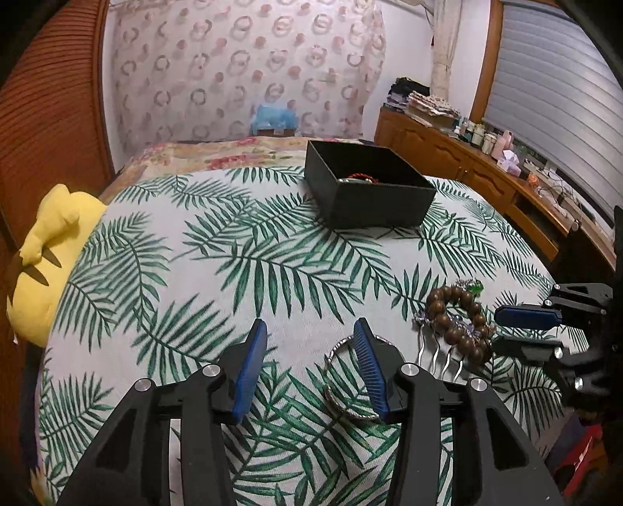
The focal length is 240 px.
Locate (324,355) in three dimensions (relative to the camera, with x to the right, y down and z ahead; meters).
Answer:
(0.010, 0.062, 0.157)

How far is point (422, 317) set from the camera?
184 mm

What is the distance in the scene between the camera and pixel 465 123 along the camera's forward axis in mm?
1361

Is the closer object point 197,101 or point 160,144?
point 160,144

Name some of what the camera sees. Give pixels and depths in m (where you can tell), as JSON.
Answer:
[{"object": "floral bedspread", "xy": [233, 154], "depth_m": 1.100}, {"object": "silver bangle", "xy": [342, 393]}, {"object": "black box", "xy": [370, 187], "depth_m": 0.222}, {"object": "palm-leaf cloth", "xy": [233, 265], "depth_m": 0.203}, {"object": "wooden cabinet", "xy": [486, 187], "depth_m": 1.066}, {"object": "silver hair comb", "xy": [432, 357], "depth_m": 0.162}]

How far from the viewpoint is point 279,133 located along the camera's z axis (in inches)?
66.70

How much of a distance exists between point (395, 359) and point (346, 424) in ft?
0.24

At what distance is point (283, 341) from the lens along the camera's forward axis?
16.1 cm

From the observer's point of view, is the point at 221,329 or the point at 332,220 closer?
the point at 221,329

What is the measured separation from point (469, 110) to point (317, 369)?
221.0 centimetres

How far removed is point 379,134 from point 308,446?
2.44 m

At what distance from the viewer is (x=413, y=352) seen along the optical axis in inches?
6.48

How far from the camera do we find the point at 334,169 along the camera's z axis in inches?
12.88

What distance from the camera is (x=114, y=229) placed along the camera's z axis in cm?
21.4

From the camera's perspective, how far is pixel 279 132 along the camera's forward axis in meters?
1.70

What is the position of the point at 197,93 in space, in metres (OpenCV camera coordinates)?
(-0.916, -1.383, 1.394)

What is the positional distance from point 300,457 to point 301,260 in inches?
6.35

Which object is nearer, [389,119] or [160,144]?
[160,144]
